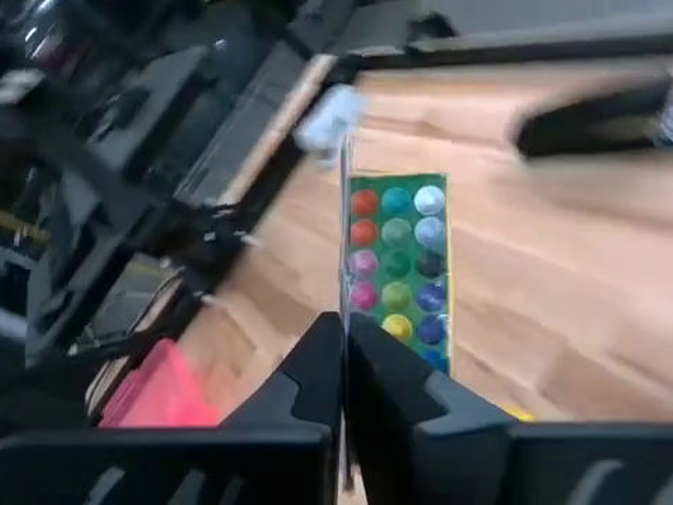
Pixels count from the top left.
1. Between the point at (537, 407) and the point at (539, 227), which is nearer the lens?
point at (537, 407)
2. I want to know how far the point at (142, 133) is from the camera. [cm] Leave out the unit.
94.7
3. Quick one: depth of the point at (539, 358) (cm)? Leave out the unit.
32.6
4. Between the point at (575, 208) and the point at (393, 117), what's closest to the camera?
point at (575, 208)
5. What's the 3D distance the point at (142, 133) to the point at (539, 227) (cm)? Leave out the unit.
84.7
